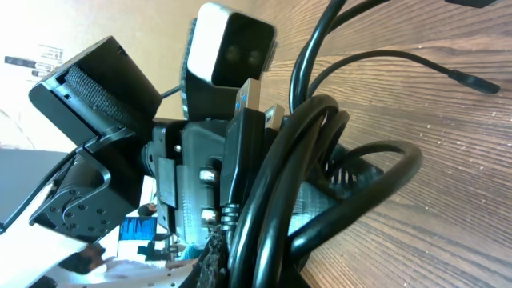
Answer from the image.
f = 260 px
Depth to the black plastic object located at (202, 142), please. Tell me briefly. Looks like 4.9 inches.
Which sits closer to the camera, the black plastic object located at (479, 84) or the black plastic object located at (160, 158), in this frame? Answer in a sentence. It looks like the black plastic object located at (160, 158) is nearer.
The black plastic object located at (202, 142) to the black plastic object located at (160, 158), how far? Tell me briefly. Roughly 1.4 inches in a straight line.
